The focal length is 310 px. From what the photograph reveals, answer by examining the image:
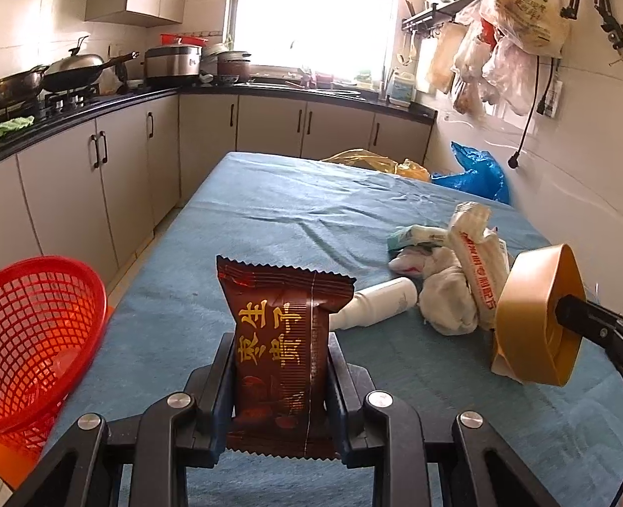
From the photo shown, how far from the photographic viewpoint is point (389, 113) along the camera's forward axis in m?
1.513

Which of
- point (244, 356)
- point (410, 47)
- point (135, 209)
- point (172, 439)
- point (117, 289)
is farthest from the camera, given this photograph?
point (410, 47)

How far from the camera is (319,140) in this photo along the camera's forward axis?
1.599 meters

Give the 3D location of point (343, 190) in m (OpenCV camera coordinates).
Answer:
(0.054, -0.104, 0.499)

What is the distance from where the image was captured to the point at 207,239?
12.40 inches

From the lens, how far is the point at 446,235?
0.957 feet

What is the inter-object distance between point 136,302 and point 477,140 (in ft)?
4.250

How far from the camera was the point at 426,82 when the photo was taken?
1.548 m

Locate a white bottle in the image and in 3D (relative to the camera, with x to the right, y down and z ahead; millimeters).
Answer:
(376, 301), at (53, 38, 241)

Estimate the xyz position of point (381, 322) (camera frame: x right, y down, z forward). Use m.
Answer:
(0.062, 0.059, 0.257)

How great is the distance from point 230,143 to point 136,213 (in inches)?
26.09

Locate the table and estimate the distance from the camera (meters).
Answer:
(281, 210), 0.398 meters

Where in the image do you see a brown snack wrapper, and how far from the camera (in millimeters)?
[281,350], 96 millimeters

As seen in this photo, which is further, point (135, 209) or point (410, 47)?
point (410, 47)

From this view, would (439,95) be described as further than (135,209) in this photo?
Yes

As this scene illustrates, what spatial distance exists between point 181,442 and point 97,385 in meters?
0.142

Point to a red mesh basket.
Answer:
[13,344]

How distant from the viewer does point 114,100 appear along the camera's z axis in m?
0.915

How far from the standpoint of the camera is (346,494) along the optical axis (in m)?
0.131

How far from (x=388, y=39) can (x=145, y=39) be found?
176.0 cm

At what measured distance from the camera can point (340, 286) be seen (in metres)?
0.113
